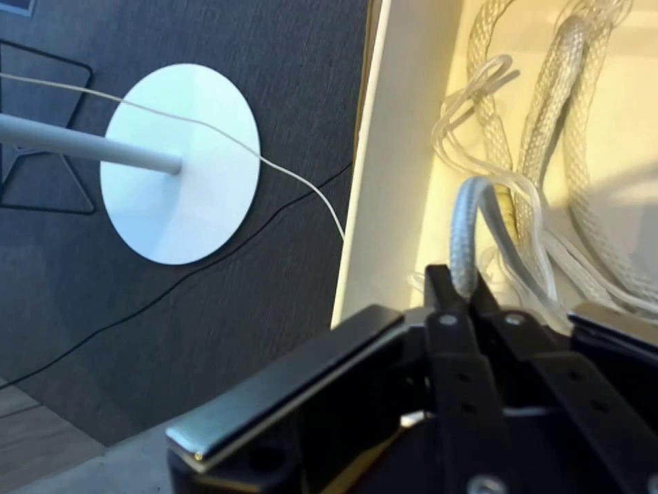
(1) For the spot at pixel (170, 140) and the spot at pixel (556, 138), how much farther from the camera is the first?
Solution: Roughly 1.1m.
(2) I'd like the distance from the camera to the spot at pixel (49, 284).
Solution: Roughly 1.7m.
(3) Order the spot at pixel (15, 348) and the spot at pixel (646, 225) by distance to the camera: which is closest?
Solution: The spot at pixel (646, 225).
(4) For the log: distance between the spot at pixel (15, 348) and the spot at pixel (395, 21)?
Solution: Roughly 1.8m.
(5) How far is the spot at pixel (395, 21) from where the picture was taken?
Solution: Roughly 0.3m.
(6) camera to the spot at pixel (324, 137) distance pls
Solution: Roughly 1.3m.
